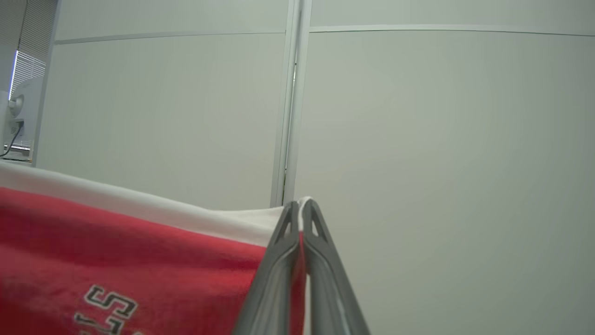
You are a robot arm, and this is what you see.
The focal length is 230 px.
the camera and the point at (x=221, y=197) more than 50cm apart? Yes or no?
yes

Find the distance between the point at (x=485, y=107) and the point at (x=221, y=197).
Looks like 80.6cm.

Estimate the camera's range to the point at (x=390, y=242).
Close to 65.0cm.

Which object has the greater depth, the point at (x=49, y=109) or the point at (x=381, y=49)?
The more distant is the point at (x=49, y=109).

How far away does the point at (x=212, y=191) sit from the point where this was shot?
About 73.7cm from the camera.

